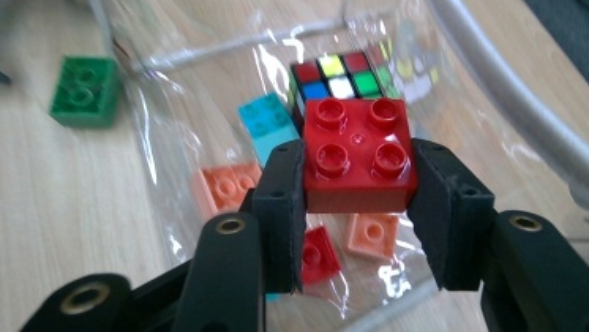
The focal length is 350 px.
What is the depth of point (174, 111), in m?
0.27
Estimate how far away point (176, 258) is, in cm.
22.6
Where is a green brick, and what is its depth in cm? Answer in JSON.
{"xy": [82, 108], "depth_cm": 23.3}
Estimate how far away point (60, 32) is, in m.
0.28
